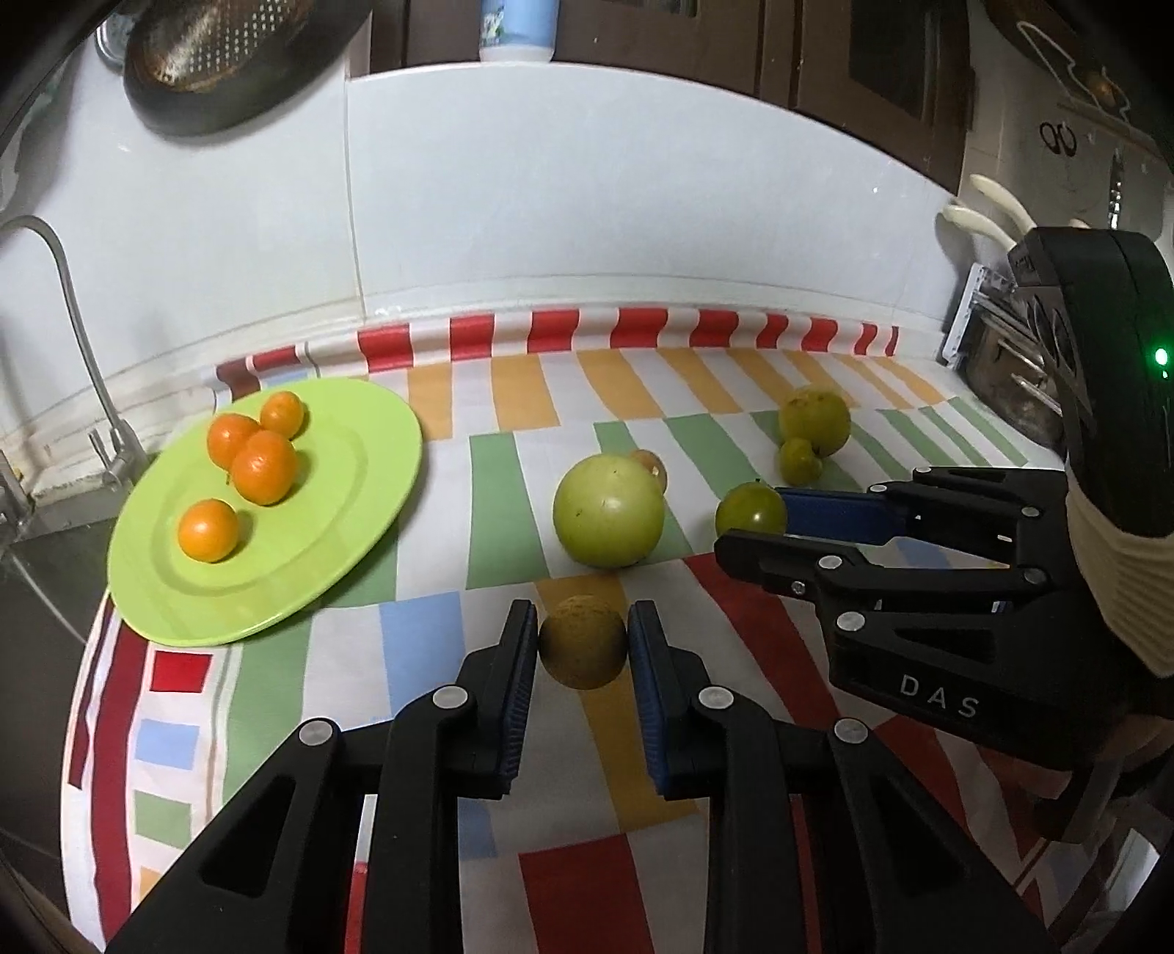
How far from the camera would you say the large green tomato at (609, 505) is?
That's 18.0 cm.
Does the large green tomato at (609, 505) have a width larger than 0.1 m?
no
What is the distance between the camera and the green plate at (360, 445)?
Close to 24.6 cm.
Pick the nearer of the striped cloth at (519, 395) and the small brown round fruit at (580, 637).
Pretty sure it's the small brown round fruit.
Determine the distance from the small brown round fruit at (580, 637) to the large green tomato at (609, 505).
~7.6 cm
